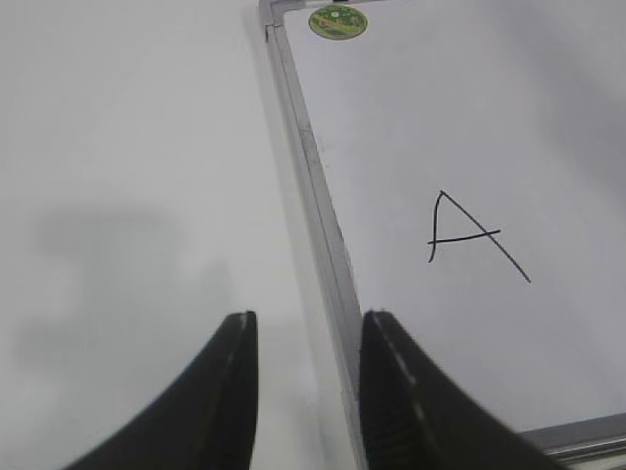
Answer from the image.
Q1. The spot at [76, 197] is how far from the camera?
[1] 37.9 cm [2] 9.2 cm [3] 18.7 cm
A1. 1

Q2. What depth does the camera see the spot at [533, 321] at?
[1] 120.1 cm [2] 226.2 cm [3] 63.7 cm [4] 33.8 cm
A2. 4

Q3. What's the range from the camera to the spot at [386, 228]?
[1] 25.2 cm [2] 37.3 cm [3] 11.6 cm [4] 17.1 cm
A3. 2

